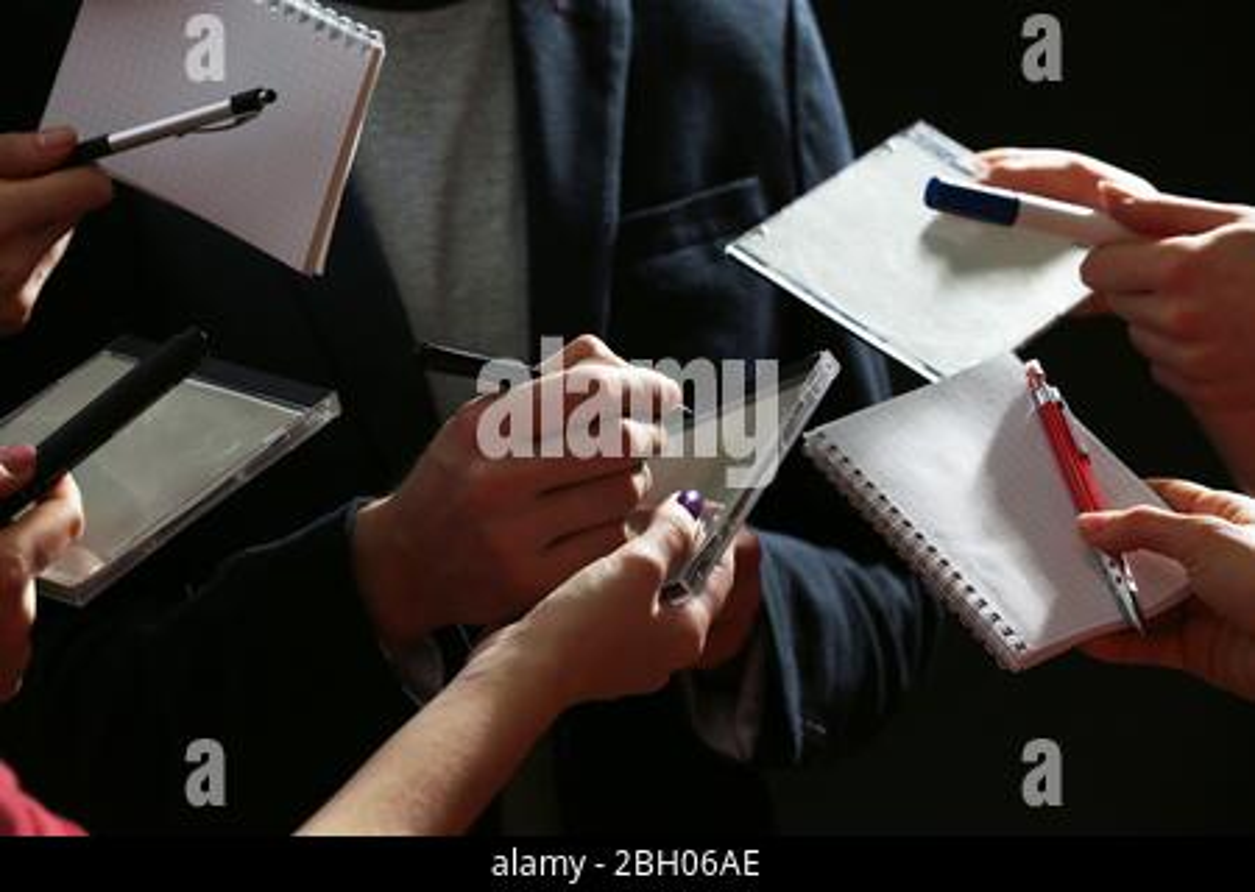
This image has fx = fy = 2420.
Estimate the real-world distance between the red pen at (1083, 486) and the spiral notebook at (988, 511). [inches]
1.7 in
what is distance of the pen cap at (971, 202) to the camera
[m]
1.161 m
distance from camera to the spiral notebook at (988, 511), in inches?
42.1 in
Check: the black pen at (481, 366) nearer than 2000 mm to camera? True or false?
true
